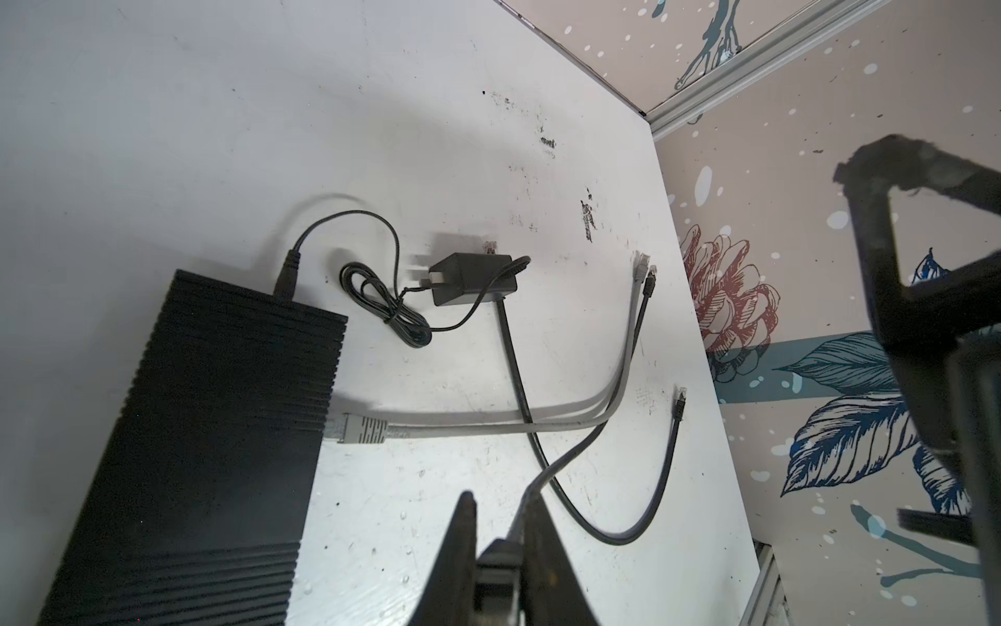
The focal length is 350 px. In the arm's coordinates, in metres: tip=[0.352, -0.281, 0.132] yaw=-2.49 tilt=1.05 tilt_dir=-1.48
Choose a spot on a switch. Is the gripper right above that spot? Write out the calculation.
Switch: at (206, 433)
Going straight down, the gripper lands at: (334, 481)
Gap right in the picture ≈ -0.058 m
Gap up in the picture ≈ 0.020 m
Picture right, in the arm's axes = (cos(yaw), sin(yaw)) = (cos(-2.49), sin(-2.49)) = (-0.795, -0.606)
Picture up, in the arm's axes = (-sin(yaw), cos(yaw)) = (0.606, -0.795)
Move = gap right × picture right + gap up × picture up = -0.058 × (-0.795, -0.606) + 0.020 × (0.606, -0.795) = (0.058, 0.019) m
Goal = tip + move = (0.352, -0.281) + (0.058, 0.019) = (0.410, -0.262) m
Length of the move = √(0.058² + 0.019²) = 0.061 m
Lined up (within 0.02 m)? 0.061 ≥ 0.02, so no
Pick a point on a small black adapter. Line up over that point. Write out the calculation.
Small black adapter: at (471, 279)
Going straight down, the gripper lands at: (334, 481)
Gap right in the picture ≈ 0.053 m
Gap up in the picture ≈ 0.106 m
Picture right, in the arm's axes = (cos(yaw), sin(yaw)) = (cos(-2.49), sin(-2.49)) = (-0.795, -0.606)
Picture up, in the arm's axes = (-sin(yaw), cos(yaw)) = (0.606, -0.795)
Move = gap right × picture right + gap up × picture up = 0.053 × (-0.795, -0.606) + 0.106 × (0.606, -0.795) = (0.022, -0.116) m
Goal = tip + move = (0.352, -0.281) + (0.022, -0.116) = (0.374, -0.397) m
Length of the move = √(0.022² + (-0.116)²) = 0.118 m
Lined up before the move (within 0.02 m)? 0.118 ≥ 0.02, so no
